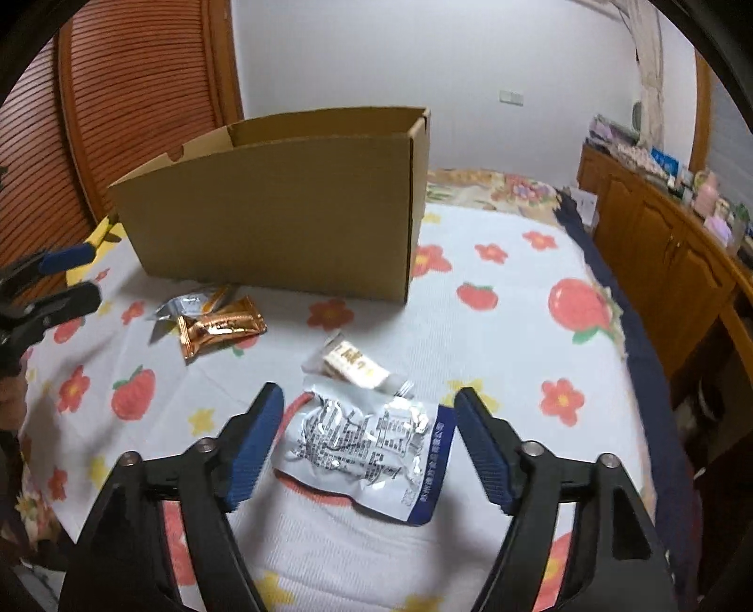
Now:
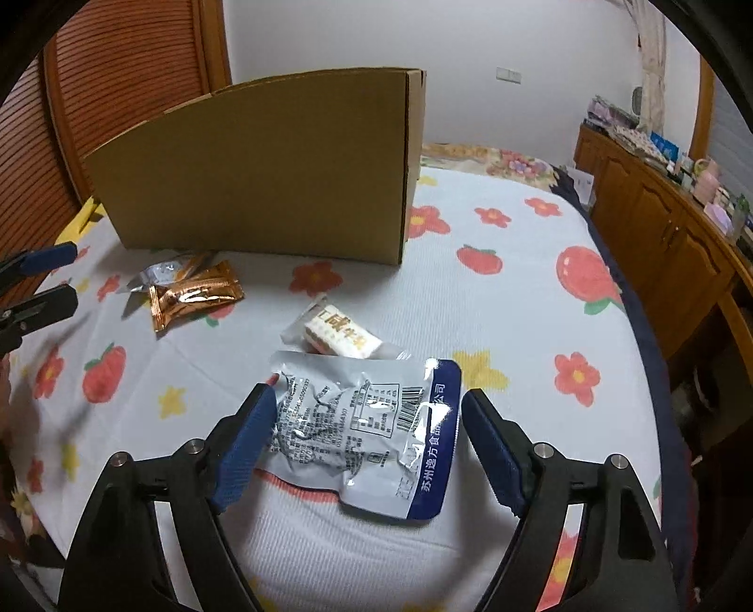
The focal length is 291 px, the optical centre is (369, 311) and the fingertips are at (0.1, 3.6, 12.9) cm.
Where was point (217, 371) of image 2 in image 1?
[244, 395]
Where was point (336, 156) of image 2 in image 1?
[348, 209]
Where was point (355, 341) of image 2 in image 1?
[367, 372]
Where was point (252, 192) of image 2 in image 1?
[272, 236]
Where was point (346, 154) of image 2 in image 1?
[357, 207]
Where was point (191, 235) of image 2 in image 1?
[212, 268]
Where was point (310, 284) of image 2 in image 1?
[326, 320]
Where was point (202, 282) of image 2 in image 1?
[228, 315]
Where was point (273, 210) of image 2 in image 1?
[291, 252]
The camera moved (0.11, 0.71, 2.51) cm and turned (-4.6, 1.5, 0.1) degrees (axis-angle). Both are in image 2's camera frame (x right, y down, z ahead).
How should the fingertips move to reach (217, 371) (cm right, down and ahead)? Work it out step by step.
Match in image 1: (244, 395)
Lens distortion: too large to triangulate
Depth ~ 14.1 cm
Right of the camera ~ -8.3 cm
Down from the camera ~ 3.3 cm
Offset = (right, down, depth) - fingertips = (-8.3, 3.3, 14.1) - (0.1, 3.6, 12.9) = (-8.4, -0.3, 1.2) cm
Between the fingers? no
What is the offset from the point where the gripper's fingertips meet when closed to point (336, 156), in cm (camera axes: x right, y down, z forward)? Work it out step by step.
Match in image 1: (348, 209)
Lens distortion: too large to triangulate
Depth ~ 13.8 cm
Right of the camera ~ -1.8 cm
Down from the camera ~ -8.3 cm
Offset = (right, down, depth) - fingertips = (-1.8, -8.3, 13.8) - (0.1, 3.6, 12.9) = (-1.9, -11.9, 0.9) cm
Between the fingers? no
